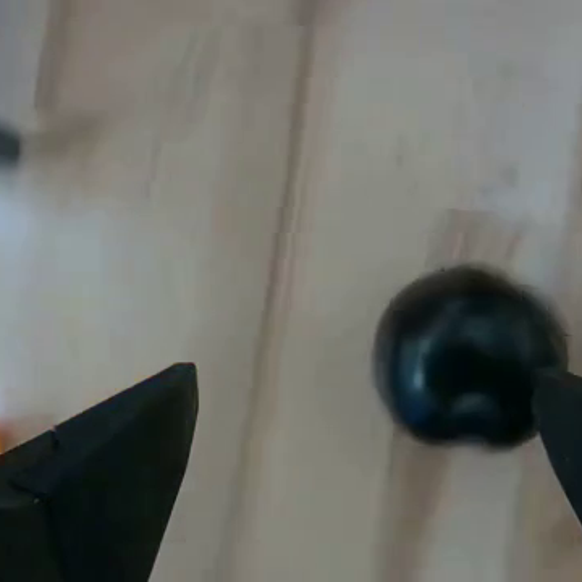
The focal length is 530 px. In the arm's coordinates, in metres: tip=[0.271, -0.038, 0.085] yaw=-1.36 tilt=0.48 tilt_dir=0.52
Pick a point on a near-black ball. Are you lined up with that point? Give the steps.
Near-black ball: pixel (471, 338)
Where the gripper would land: (378, 378)
Error right in the picture ~ 0.026 m
Error up in the picture ~ 0.011 m
Picture right, in the arm's axes = (cos(yaw), sin(yaw)) = (cos(-1.36), sin(-1.36)) = (0.209, -0.978)
Picture up, in the arm's axes = (-sin(yaw), cos(yaw)) = (0.978, 0.209)
Move = error right * picture right + error up * picture up = 0.026 * (0.209, -0.978) + 0.011 * (0.978, 0.209) = (0.016, -0.023) m
New position = tip + move = (0.271, -0.038) + (0.016, -0.023) = (0.287, -0.061) m
Length of the move = sqrt(0.016**2 + (-0.023)**2) = 0.028 m
Lined up (within 0.02 m)? 0.028 >= 0.02, so no
